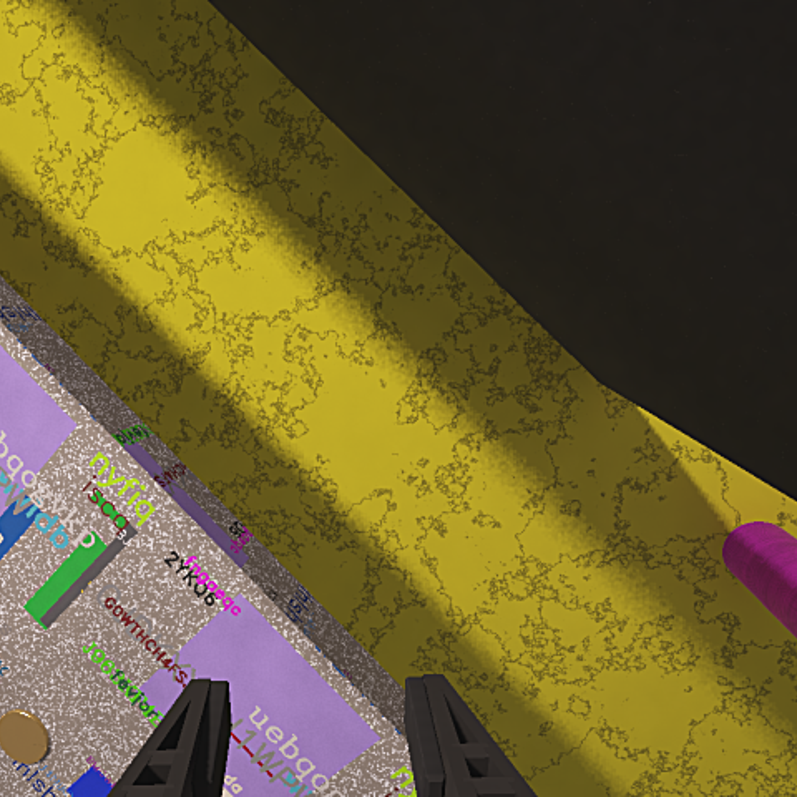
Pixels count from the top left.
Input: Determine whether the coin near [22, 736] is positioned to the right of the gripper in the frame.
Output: Nope
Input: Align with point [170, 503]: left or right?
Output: Left
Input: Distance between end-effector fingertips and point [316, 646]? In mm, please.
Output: 164 millimeters
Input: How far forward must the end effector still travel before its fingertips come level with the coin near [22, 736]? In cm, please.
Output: 14.3 centimeters
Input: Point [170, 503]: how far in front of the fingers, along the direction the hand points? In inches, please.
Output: 5.8 inches
